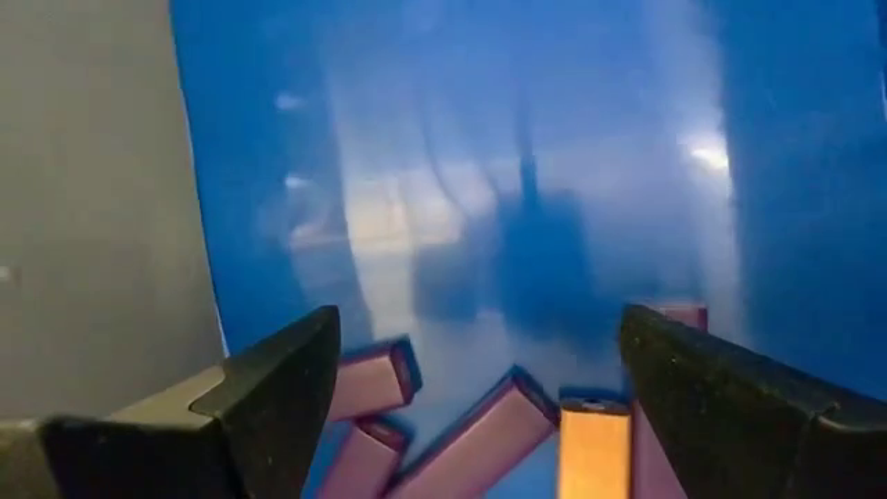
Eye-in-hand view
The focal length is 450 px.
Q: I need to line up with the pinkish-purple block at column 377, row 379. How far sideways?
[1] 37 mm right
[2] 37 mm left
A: [2]
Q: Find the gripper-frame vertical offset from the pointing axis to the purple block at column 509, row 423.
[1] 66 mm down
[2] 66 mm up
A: [1]
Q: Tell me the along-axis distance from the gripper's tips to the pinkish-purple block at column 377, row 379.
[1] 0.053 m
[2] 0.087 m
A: [1]
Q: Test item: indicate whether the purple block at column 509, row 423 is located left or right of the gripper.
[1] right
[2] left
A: [1]
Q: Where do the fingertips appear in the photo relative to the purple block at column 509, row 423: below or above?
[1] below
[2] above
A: [2]
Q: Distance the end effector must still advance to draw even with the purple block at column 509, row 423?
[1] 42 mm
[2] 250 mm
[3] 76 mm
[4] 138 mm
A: [1]
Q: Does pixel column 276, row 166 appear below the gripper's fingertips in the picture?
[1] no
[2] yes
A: [1]
